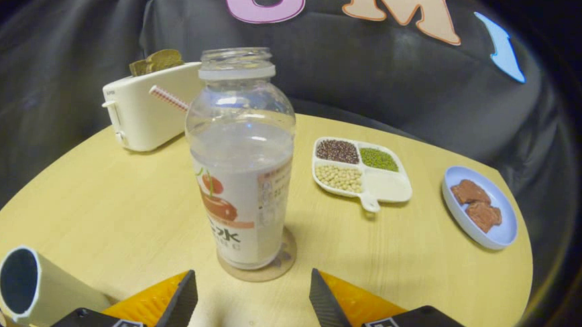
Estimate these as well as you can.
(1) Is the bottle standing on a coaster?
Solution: Yes, the bottle is standing on a round coaster.
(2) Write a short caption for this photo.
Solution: Bottle, toaster and food on a table
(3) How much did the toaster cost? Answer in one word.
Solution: Unknown
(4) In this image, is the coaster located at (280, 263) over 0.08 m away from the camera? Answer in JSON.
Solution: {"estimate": true}
